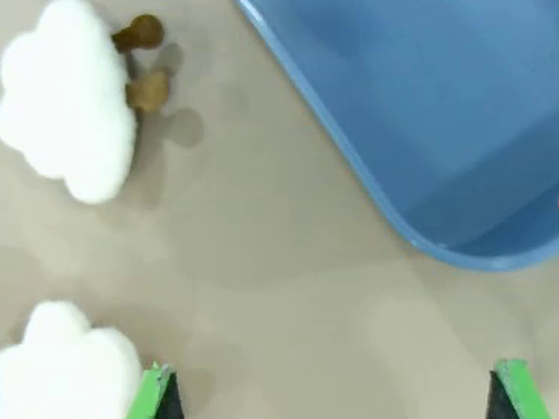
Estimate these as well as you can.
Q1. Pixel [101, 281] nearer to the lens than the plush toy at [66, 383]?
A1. no

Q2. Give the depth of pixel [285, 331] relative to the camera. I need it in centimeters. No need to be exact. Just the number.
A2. 26

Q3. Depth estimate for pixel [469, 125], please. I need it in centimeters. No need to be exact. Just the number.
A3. 25

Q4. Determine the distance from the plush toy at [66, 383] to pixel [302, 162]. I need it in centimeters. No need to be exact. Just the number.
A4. 15

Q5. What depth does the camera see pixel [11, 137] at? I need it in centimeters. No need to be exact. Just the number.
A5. 27

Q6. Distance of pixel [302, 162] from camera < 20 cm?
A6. no

